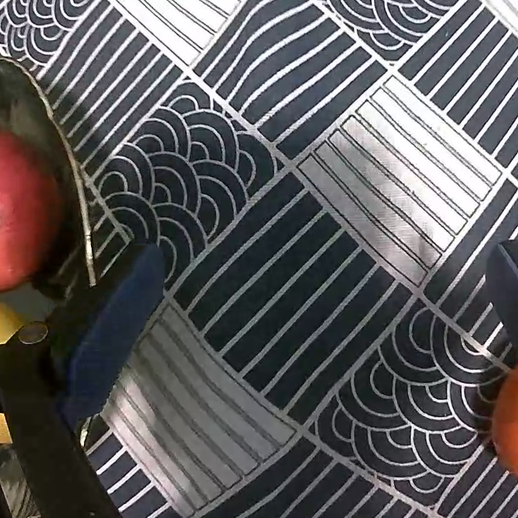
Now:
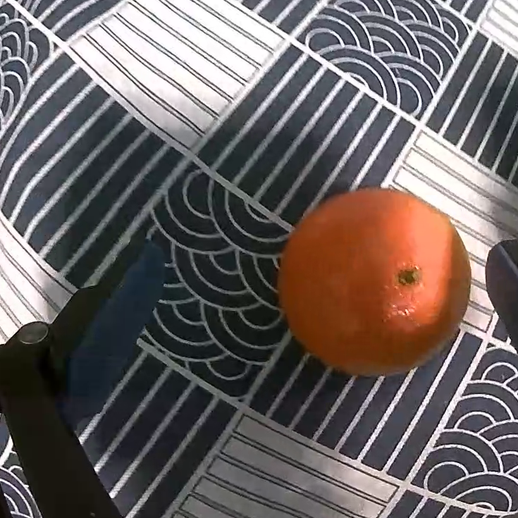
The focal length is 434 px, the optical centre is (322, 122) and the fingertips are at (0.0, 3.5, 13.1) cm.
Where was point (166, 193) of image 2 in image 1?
[394, 331]
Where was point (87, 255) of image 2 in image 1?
[309, 390]
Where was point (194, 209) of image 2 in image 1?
[417, 345]
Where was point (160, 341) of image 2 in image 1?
[371, 464]
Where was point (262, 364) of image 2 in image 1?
[453, 476]
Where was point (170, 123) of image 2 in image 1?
[399, 258]
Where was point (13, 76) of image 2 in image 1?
[216, 184]
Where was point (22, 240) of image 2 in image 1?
[237, 375]
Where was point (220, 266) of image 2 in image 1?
[433, 395]
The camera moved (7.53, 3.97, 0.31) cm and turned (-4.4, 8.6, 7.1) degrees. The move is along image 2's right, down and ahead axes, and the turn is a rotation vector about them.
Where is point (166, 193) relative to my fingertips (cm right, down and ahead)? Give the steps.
Same point in image 1: (394, 331)
Lens distortion: too large to triangulate
Depth ≈ 16.3 cm
Right of the camera ≈ -6.2 cm
Down from the camera ≈ 2.8 cm
From the fingertips = (right, down, depth) - fingertips = (-6.2, 2.8, 16.3) - (0.0, 3.5, 13.1) = (-6.2, -0.7, 3.2) cm
Between the fingers? no
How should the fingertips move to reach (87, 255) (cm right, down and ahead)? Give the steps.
Same point in image 1: (309, 390)
Lens distortion: too large to triangulate
Depth ≈ 14.1 cm
Right of the camera ≈ -8.9 cm
Down from the camera ≈ 5.0 cm
From the fingertips = (right, down, depth) - fingertips = (-8.9, 5.0, 14.1) - (0.0, 3.5, 13.1) = (-8.9, 1.5, 1.0) cm
Between the fingers? no
